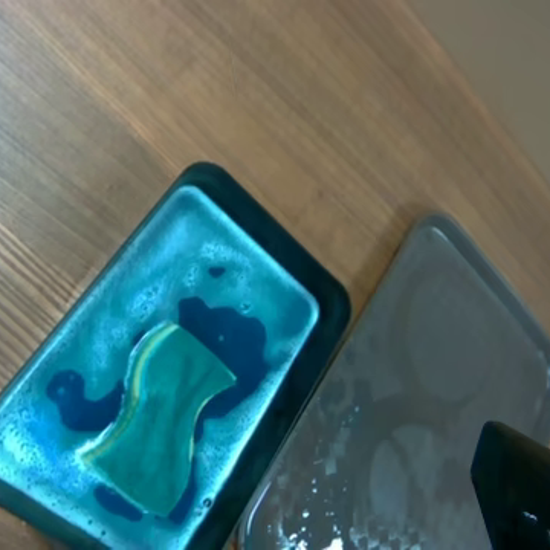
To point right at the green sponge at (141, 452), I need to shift 6.3 cm left and 20.1 cm down.
